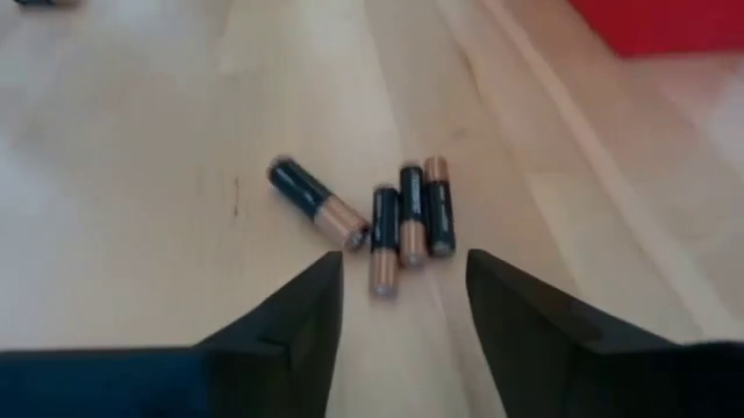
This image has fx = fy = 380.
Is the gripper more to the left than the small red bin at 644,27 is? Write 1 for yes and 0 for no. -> 1
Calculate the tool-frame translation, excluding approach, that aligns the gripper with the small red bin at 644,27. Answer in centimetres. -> right: 13.3 centimetres and up: 7.7 centimetres
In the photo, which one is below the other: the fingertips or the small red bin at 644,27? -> the fingertips
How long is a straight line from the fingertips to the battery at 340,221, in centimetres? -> around 3.9 centimetres
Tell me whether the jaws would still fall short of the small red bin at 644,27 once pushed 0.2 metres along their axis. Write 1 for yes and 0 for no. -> 0
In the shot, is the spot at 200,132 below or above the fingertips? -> above
